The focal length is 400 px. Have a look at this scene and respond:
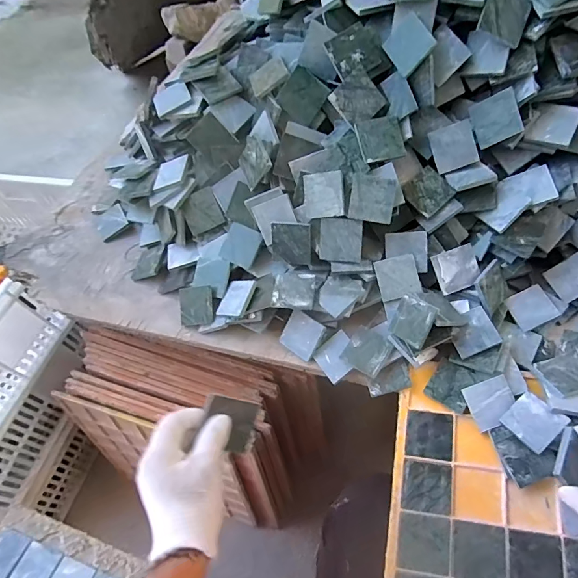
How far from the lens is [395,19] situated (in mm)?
454

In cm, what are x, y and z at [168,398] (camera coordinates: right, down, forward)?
(-18.8, 17.9, 66.2)

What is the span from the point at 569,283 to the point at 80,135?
1.783 meters

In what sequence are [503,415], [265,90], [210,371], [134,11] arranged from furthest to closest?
[134,11] > [210,371] > [265,90] > [503,415]

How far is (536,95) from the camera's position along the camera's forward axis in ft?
1.414

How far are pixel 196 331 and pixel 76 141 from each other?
145.7cm

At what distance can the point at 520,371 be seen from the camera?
418mm

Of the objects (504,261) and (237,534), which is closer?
(504,261)

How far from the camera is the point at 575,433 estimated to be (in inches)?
12.72

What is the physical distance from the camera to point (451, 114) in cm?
48.2

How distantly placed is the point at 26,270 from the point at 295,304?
1.434 feet

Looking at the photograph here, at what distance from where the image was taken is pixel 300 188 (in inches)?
19.50

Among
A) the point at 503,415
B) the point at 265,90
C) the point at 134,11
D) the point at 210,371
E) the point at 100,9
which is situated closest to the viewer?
the point at 503,415

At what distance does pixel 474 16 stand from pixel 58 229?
66.2 centimetres

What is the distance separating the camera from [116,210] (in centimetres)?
69.6

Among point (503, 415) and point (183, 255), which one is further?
point (183, 255)

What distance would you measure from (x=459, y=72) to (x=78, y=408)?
0.770m

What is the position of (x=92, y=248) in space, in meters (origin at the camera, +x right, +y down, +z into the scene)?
(-0.294, -0.058, 0.674)

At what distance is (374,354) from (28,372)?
2.164ft

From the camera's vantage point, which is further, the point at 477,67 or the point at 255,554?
the point at 255,554

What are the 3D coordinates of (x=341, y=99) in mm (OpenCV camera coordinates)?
(62, -208, 465)

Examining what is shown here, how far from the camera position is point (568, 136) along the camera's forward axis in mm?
418

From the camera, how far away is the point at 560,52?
16.33 inches
